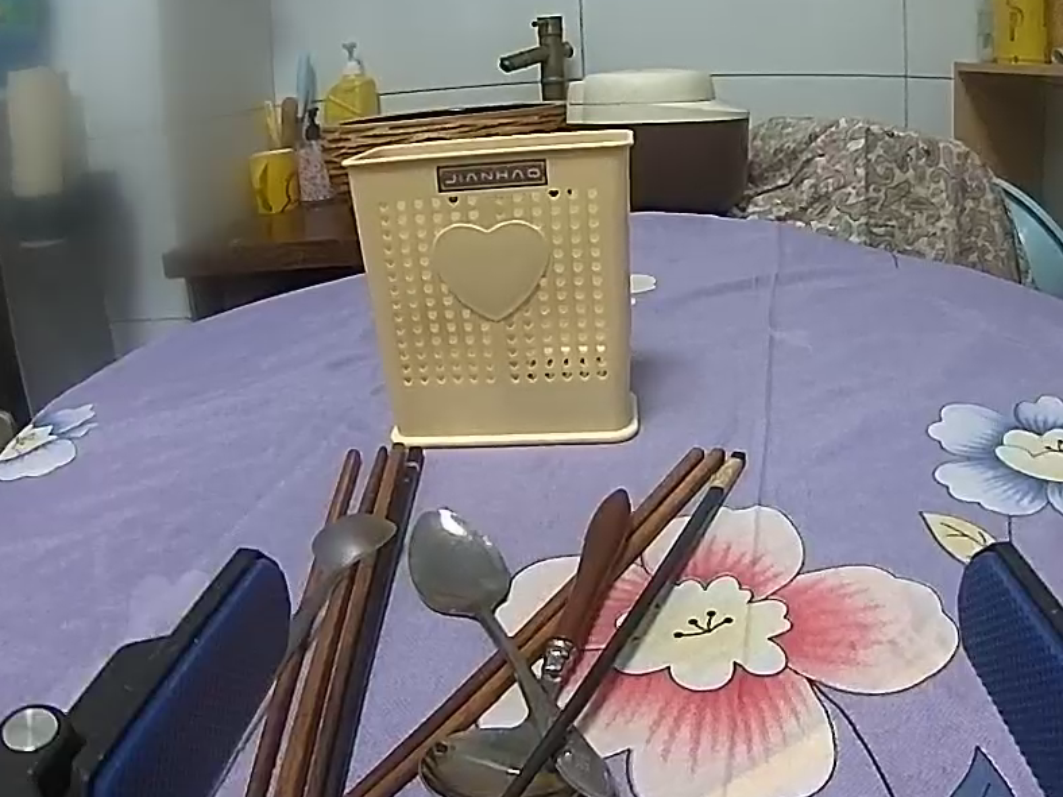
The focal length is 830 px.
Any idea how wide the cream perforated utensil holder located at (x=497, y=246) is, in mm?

My estimate is 130 mm.

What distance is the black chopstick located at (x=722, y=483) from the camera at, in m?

The depth is 0.37 m.

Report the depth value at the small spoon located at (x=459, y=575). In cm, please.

The small spoon located at (x=459, y=575) sits about 30 cm away.

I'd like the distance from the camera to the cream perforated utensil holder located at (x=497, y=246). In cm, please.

I'd say 40 cm.

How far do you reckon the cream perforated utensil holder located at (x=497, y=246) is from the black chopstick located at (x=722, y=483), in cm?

It's about 15 cm.

